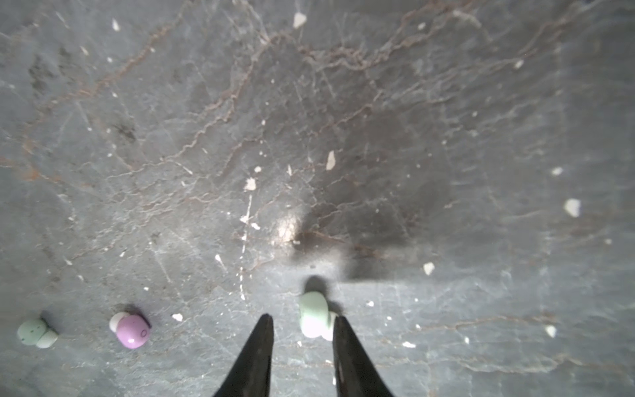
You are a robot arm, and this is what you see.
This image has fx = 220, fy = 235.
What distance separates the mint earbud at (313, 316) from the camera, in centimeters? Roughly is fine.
Around 11 cm.
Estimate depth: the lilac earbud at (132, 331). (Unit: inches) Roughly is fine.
Around 6 in.
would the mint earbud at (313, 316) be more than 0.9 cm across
Yes.
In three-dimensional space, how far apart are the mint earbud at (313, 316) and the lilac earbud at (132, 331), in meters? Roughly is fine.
Around 0.13 m.
